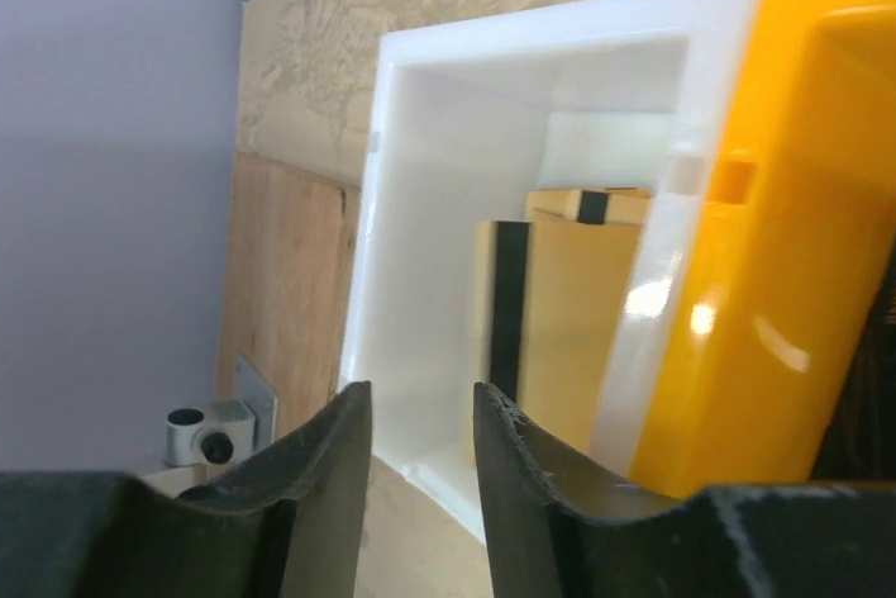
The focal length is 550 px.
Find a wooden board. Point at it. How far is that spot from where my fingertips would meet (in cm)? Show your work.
Where the fingertips would meet: at (420, 399), depth ~ 14.8 cm
Wooden board: at (292, 224), depth ~ 40.5 cm
Ahead = object depth - fingertip depth = 40.5 - 14.8 = 25.7 cm
Right of the fingertips ~ -9.8 cm
Down from the fingertips ~ -8.3 cm
Distance = sqrt(ahead**2 + right**2 + down**2) = sqrt(25.7**2 + (-9.8)**2 + (-8.3)**2) = 28.7 cm
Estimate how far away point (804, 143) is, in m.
0.09
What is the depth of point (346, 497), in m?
0.10
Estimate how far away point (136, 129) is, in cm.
50.3
